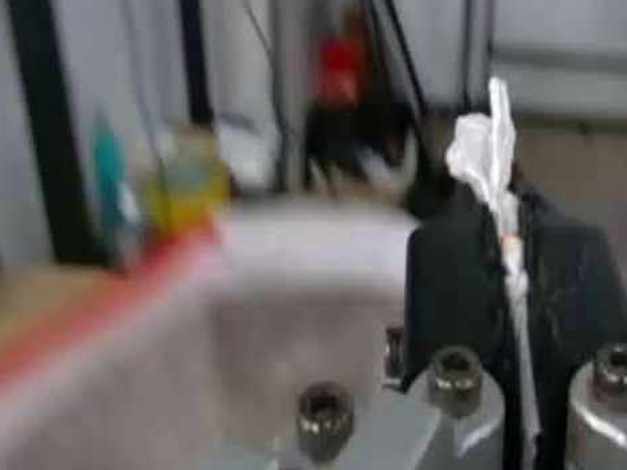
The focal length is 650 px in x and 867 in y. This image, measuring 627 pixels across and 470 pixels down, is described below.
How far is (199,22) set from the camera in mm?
1408

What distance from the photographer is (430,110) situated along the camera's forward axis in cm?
303.3

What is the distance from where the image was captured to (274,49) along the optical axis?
6.204 feet

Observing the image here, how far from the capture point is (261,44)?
185.6cm

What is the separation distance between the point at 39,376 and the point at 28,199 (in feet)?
2.702

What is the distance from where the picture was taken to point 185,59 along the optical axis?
1425 mm

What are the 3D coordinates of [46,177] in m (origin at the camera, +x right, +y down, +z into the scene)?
(-0.336, -0.056, 0.918)

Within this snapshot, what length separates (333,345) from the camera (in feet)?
1.045

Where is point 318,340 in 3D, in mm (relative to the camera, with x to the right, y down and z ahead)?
(4, 38, 315)

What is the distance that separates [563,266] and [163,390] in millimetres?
209

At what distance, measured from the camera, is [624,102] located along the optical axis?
9.495 ft

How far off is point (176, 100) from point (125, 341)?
121.9cm

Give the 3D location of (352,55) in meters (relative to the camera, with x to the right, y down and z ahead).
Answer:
(0.179, -0.585, 2.854)

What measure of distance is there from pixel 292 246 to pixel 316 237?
11mm

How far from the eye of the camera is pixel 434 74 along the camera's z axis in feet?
9.985

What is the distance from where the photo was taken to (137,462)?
0.287m

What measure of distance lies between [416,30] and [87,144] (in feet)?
7.000

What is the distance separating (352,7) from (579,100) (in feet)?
3.660
